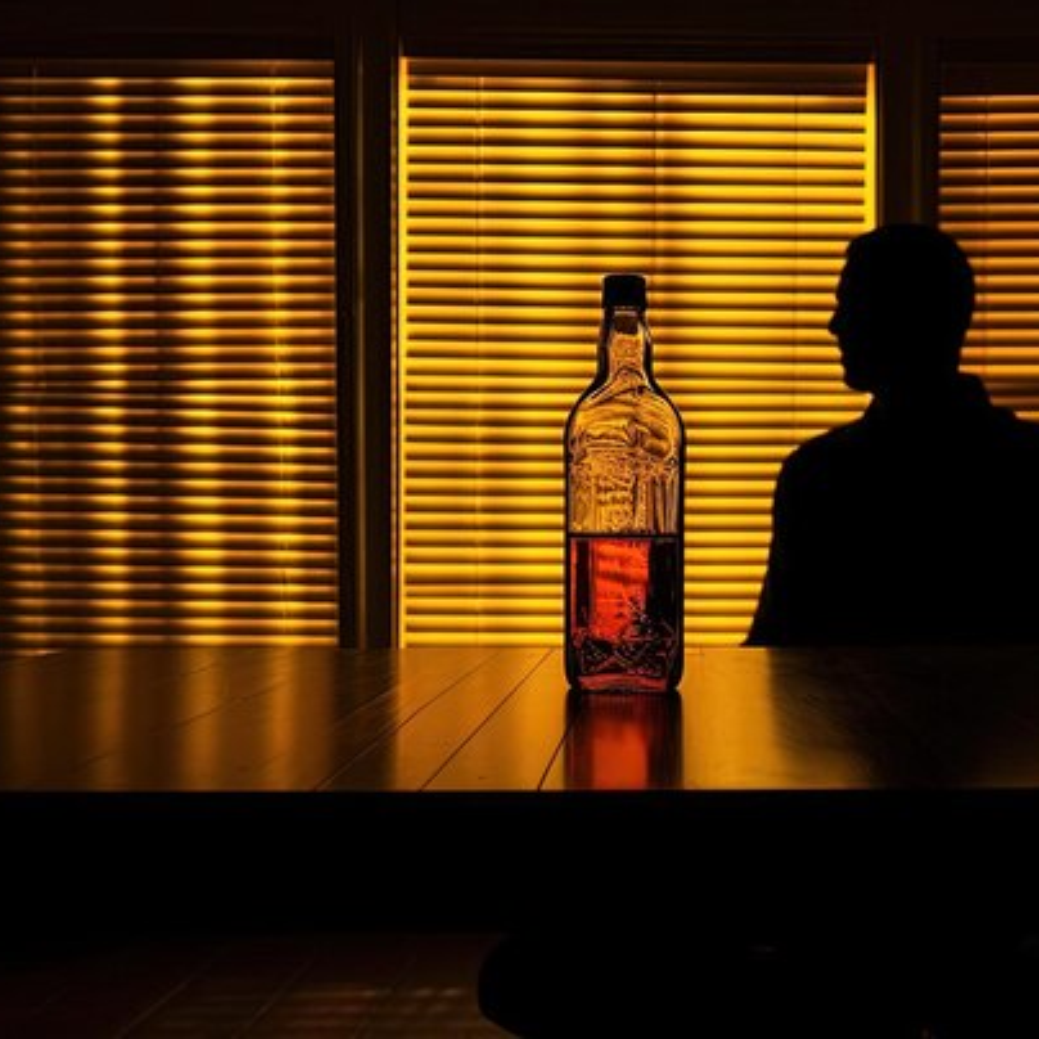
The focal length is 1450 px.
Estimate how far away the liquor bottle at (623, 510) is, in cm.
115.7
